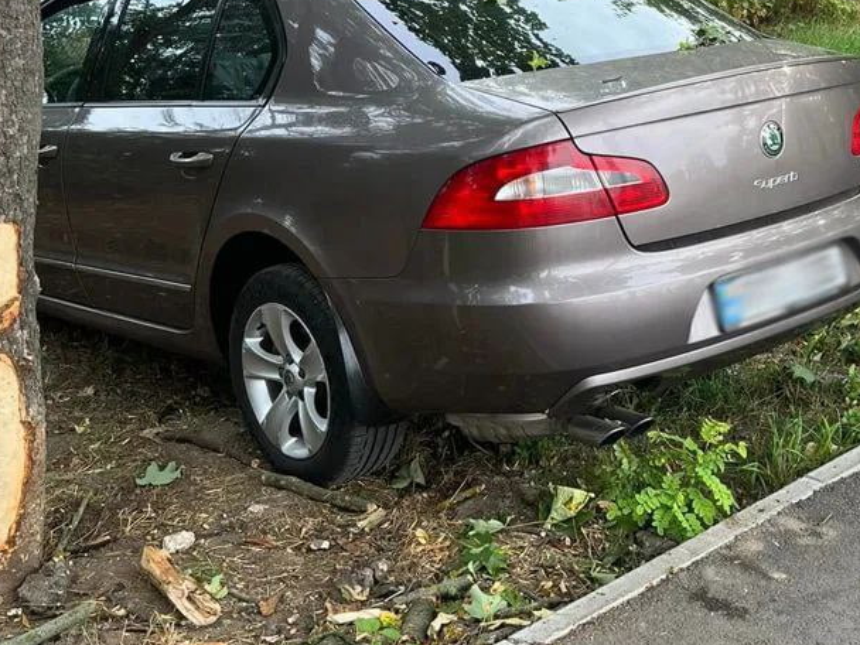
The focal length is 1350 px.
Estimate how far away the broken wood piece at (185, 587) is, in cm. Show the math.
Edges: (142, 552), (214, 624)
Actual span ~ 27.0 cm
Span in pixels = sqrt((214 - 142)**2 + (624 - 552)**2) = 102 px
Distance from the camera = focal length * actual span / span in pixels = 1350 * 27.0 / 102 = 357.4 cm
